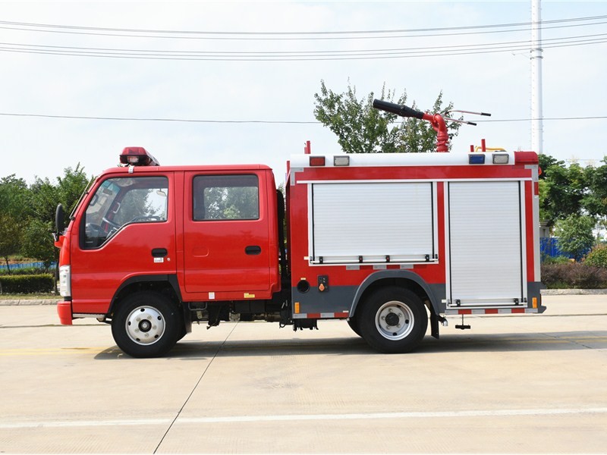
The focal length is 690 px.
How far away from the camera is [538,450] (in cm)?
523

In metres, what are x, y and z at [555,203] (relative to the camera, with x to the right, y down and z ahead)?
(16.26, -1.55, 44.38)

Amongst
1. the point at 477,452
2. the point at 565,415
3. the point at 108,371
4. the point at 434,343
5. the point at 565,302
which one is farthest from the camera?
the point at 565,302

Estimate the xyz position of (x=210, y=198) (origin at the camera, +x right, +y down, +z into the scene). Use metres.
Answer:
(-1.32, -0.42, 9.77)

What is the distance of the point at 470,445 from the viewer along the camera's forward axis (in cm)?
539

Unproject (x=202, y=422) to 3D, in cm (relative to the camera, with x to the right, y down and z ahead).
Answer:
(-91, 178, 624)

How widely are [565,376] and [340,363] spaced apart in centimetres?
286

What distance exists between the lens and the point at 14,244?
25188 mm

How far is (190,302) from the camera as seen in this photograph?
9.84m

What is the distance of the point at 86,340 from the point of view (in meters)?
12.7

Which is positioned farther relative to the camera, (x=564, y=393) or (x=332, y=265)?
(x=332, y=265)

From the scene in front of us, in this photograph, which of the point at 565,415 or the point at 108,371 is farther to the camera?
the point at 108,371

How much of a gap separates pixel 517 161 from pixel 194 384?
557 cm

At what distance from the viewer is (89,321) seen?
16.2 meters

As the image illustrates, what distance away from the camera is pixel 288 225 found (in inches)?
391

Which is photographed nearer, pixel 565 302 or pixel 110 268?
pixel 110 268

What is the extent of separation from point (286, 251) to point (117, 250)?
2424 mm

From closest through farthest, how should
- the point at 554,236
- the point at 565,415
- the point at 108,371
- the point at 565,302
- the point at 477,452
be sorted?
1. the point at 477,452
2. the point at 565,415
3. the point at 108,371
4. the point at 565,302
5. the point at 554,236

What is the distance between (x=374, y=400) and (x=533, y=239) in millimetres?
4255

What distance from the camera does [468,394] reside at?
7.21 m

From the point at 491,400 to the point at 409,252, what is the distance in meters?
3.27

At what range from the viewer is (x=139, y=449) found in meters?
5.43

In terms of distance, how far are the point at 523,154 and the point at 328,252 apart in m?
3.19
